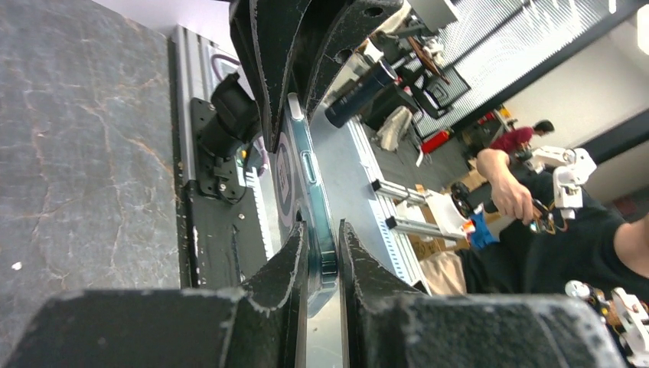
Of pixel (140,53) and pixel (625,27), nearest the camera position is pixel (140,53).
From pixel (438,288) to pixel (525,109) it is 3.717 meters.
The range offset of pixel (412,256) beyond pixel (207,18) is 0.168 meters.
